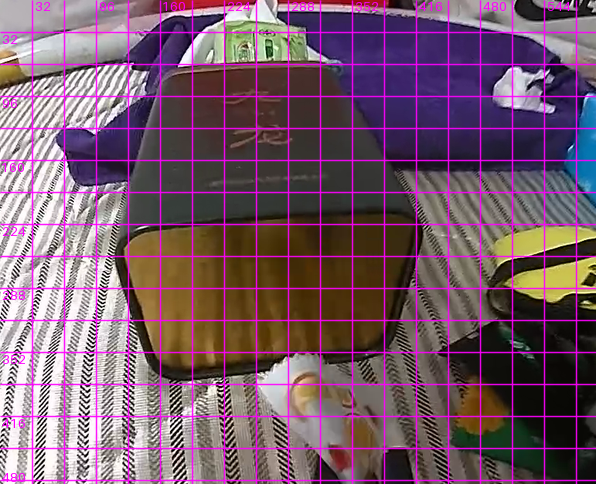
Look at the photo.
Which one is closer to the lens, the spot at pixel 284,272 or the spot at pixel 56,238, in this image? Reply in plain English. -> That would be the spot at pixel 284,272.
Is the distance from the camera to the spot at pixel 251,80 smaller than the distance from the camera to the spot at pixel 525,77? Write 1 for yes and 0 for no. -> 1
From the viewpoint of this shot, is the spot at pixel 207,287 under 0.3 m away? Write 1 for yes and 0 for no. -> 1
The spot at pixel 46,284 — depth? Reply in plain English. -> The depth is 0.184 m.
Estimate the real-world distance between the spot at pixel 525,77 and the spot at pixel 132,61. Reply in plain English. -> Straight line: 0.301 m.
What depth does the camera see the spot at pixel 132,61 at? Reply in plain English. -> Close to 0.354 m.
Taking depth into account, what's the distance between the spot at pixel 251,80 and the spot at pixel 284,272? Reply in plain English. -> Roughly 0.092 m in a straight line.
